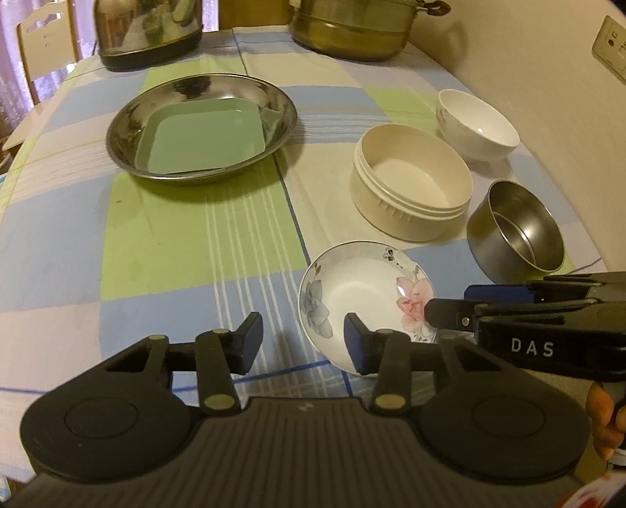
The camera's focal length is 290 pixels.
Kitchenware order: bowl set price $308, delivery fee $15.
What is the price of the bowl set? The bowl set costs $308.
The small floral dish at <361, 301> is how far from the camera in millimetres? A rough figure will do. 212 mm
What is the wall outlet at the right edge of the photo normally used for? It is used to plug in electrical devices for power.
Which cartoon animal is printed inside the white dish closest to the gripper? None; it has flowers.
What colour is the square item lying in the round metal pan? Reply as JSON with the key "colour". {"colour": "green"}
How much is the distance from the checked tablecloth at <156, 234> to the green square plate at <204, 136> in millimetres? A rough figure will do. 131 mm
